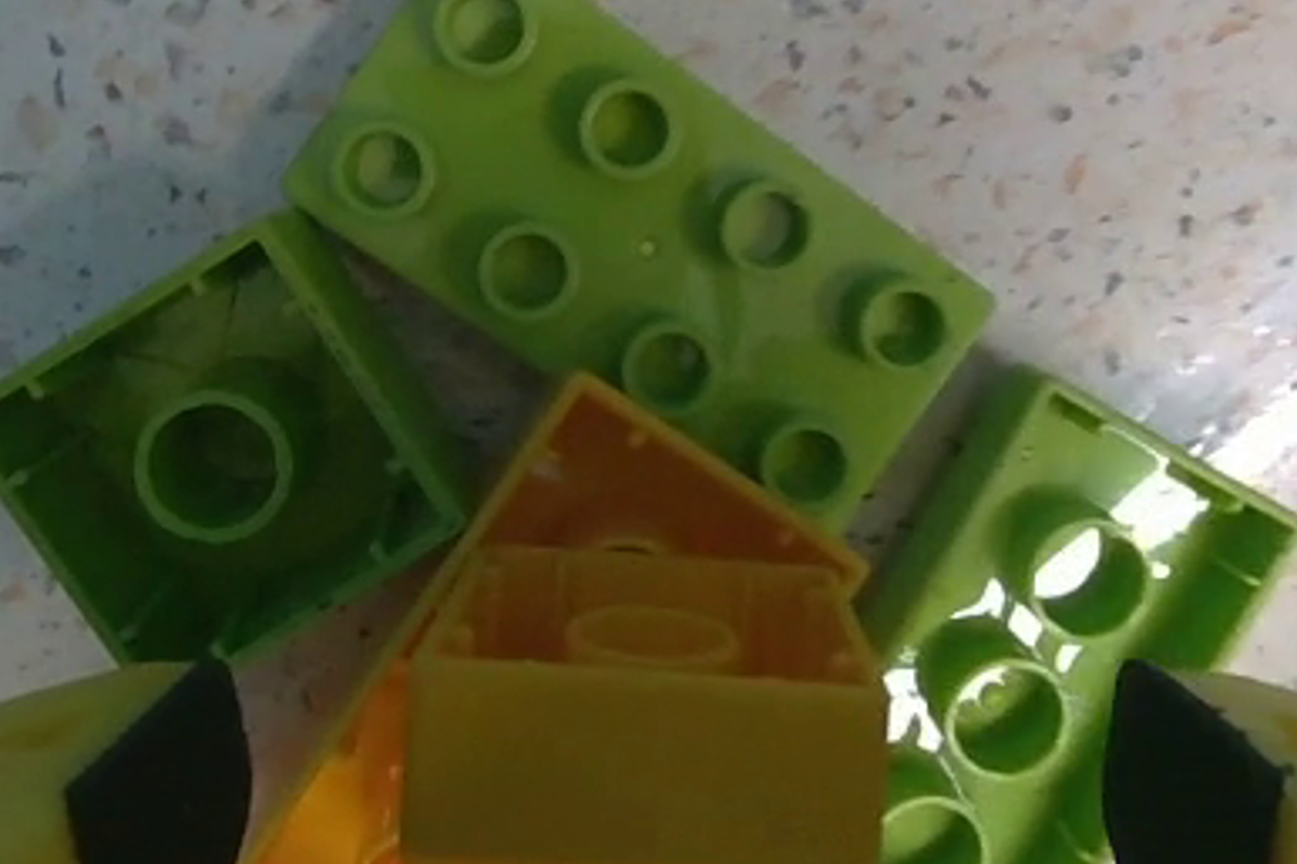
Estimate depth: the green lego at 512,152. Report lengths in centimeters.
about 12.3 cm
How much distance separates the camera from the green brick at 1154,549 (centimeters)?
about 13.3 cm
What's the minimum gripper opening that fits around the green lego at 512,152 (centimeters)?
about 3.0 cm
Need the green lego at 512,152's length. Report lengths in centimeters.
about 6.2 cm
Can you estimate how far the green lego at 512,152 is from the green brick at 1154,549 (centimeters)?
about 7.6 cm
